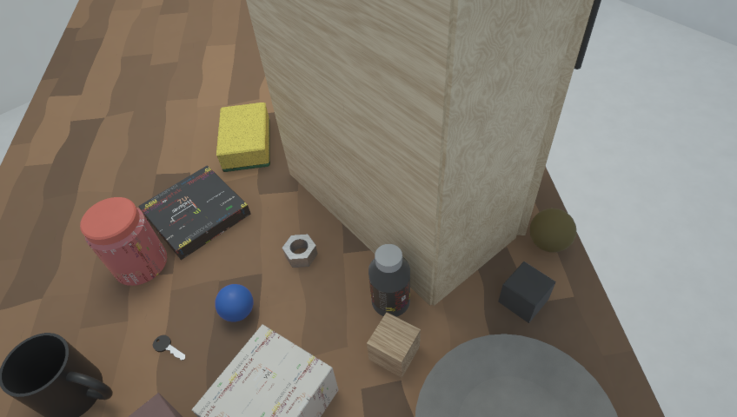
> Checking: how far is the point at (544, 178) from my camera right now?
Approximately 760 mm.
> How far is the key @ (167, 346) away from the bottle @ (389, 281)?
About 281 mm apart.
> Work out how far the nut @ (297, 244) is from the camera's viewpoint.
697 mm from the camera.
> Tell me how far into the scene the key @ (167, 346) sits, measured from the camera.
I'd say 620 mm.
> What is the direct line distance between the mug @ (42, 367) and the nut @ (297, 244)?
The distance is about 323 mm.
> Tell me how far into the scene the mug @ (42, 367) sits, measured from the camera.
It's about 584 mm away.
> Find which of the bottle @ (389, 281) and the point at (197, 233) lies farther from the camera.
The point at (197, 233).
